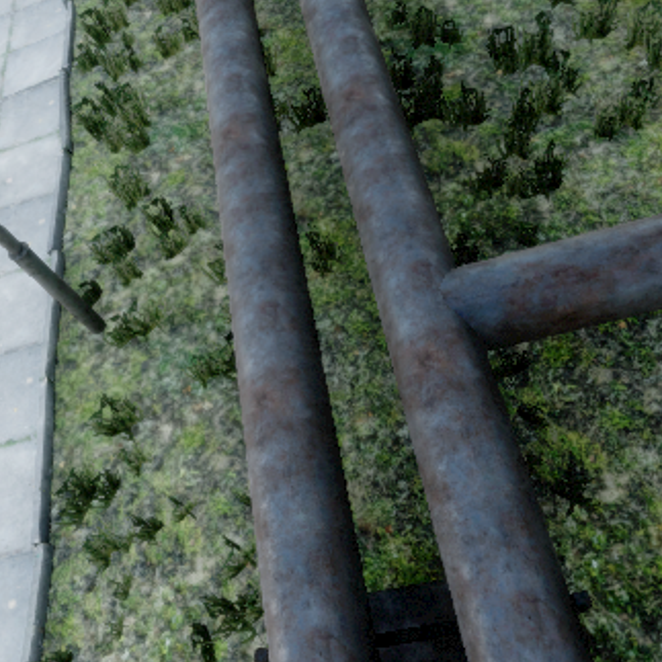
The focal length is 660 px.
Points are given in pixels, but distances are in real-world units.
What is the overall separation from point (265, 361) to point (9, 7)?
8.55 metres

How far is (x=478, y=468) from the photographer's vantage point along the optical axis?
3.63 meters

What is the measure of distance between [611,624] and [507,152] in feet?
12.8

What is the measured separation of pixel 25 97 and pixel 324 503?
7.23 metres

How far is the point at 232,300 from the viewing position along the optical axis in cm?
460

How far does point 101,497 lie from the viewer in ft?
17.7

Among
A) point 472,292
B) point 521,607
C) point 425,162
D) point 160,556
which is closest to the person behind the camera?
point 521,607

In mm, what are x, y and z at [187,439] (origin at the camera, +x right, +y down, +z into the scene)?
(-1236, 906, 5476)

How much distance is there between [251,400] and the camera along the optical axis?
163 inches

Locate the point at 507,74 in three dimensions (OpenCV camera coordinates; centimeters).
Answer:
(172, -258, 666)

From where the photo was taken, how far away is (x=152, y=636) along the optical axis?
4795mm

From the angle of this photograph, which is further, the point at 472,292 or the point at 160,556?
the point at 160,556

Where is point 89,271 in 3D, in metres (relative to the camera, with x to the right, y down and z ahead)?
(-2.53, -0.63, 6.58)

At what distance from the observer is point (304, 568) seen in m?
3.56

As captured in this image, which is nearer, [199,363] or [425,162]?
[199,363]

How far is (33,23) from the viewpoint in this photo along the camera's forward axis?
9016mm

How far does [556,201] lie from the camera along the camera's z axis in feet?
19.2

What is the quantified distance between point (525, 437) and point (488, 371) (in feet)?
3.87

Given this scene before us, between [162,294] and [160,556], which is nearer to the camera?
[160,556]

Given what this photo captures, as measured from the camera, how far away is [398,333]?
4.19 m

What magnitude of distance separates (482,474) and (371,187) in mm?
2159

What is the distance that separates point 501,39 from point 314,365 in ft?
15.0

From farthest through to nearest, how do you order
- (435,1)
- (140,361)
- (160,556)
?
1. (435,1)
2. (140,361)
3. (160,556)
